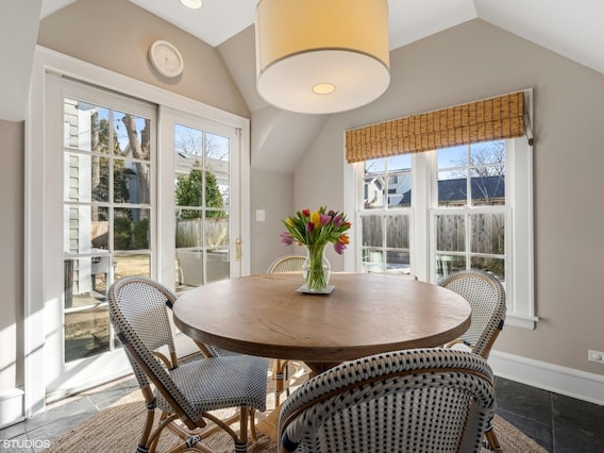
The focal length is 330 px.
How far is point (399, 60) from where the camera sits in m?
2.98

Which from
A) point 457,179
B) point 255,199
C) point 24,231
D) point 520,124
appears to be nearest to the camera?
point 24,231

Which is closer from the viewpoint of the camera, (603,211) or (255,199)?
(603,211)

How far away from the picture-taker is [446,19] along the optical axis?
2.59 meters

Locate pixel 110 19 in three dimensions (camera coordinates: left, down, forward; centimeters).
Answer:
(137, -147, 232)

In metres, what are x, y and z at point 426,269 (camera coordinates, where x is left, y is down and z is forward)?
(-1.10, 0.38, 2.88)

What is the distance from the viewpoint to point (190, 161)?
2937 millimetres

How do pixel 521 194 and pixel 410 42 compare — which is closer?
pixel 521 194

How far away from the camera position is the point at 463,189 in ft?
8.95

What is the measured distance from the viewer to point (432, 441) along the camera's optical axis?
25.1 inches

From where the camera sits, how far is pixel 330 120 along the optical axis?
349 centimetres

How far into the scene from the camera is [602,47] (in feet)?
6.01

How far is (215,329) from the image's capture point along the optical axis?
1.06 meters

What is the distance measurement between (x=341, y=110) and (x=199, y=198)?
178 centimetres

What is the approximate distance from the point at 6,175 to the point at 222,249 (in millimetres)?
1680

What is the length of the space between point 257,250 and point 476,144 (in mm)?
2266

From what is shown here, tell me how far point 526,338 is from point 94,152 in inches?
135

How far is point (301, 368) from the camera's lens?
2586 millimetres

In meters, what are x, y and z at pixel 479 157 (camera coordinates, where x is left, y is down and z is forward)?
(-1.43, -0.55, 2.63)

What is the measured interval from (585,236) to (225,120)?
2997 millimetres

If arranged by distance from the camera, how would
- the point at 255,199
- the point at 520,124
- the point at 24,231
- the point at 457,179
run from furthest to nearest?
the point at 255,199
the point at 457,179
the point at 520,124
the point at 24,231

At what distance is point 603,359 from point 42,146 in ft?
12.5

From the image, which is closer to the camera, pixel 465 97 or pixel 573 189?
pixel 573 189
